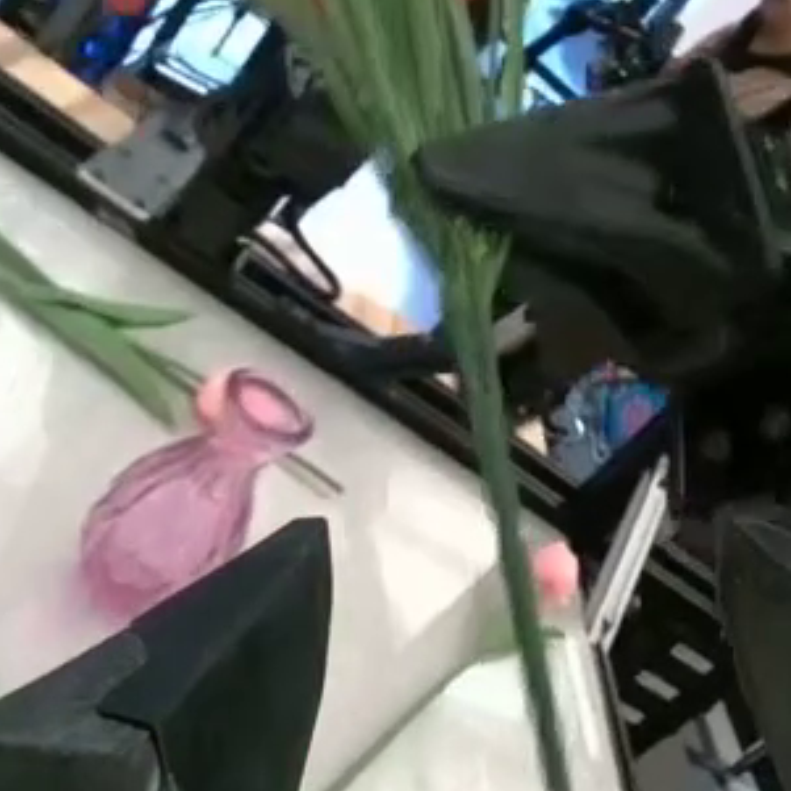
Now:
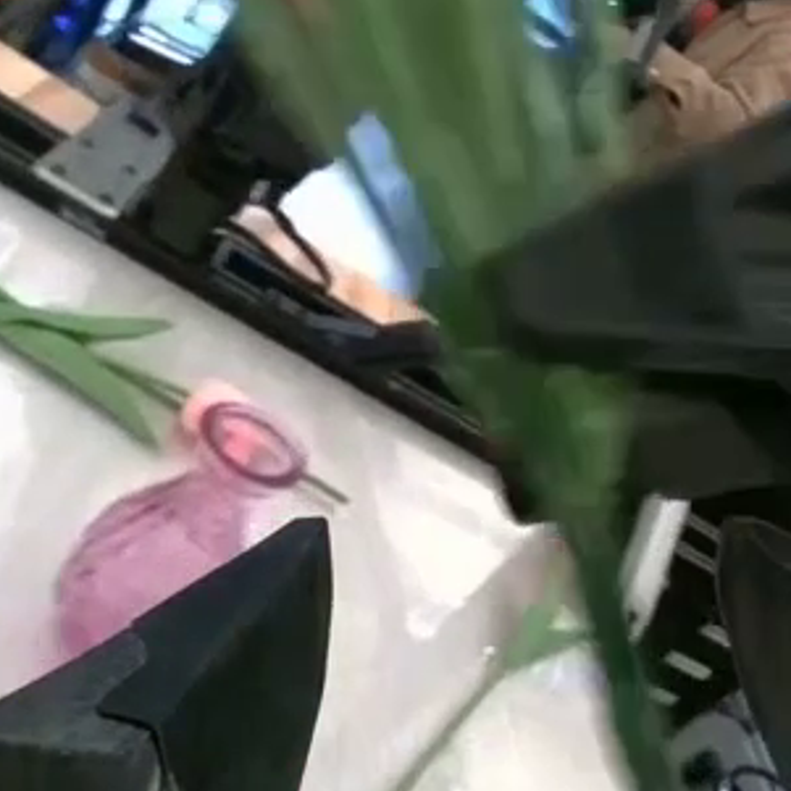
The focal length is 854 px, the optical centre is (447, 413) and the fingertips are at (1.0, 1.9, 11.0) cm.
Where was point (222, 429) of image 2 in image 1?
[241, 391]
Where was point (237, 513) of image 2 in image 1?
[249, 469]
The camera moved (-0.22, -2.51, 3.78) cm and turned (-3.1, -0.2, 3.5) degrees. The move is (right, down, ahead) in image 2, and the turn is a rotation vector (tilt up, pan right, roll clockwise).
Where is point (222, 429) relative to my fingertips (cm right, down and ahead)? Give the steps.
In image 1: (241, 391)
Lens distortion: small
With the camera's turn undone = (241, 391) rotated by (3.1, 0.2, -3.5) degrees = (241, 357)
Shift in y = 357 - 429 = -72 px
Pixels from centre = 357 - 413 = -56 px
Depth = (focal length × move down - pixels from centre × move ahead) / shift = (854 × (-2.51) - (-56) × 3.78) / (-72) = (-2143.54 - (-211.68)) / (-72) = -1931.86 / (-72) = 26.8 cm
Right of the camera = (x - centre x) × depth / focal length = (222 - 447) × 26.8 / 854 = -7.1 cm
Down from the camera = (y - centre y) × depth / focal length = (429 - 413) × 26.8 / 854 = 0.5 cm
From the fingertips = (right, down, depth) - fingertips = (-7.1, 0.5, 26.8) - (1.0, 1.9, 11.0) = (-8.1, -1.4, 15.8) cm
Between the fingers? no
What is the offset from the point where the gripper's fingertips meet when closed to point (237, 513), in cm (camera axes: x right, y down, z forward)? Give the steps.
In image 1: (249, 469)
Lens distortion: small
With the camera's turn undone = (249, 469) rotated by (3.1, 0.2, -3.5) degrees = (255, 435)
Shift in y = 435 - 513 = -78 px
Pixels from centre = 435 - 413 = 22 px
Depth = (focal length × move down - pixels from centre × move ahead) / shift = (854 × (-2.51) - 22 × 3.78) / (-78) = (-2143.54 - 83.16) / (-78) = -2226.7 / (-78) = 28.5 cm
Right of the camera = (x - centre x) × depth / focal length = (237 - 447) × 28.5 / 854 = -7.0 cm
Down from the camera = (y - centre y) × depth / focal length = (513 - 413) × 28.5 / 854 = 3.3 cm
From the fingertips = (right, down, depth) - fingertips = (-7.0, 3.3, 28.5) - (1.0, 1.9, 11.0) = (-8.0, 1.4, 17.5) cm
Between the fingers? no
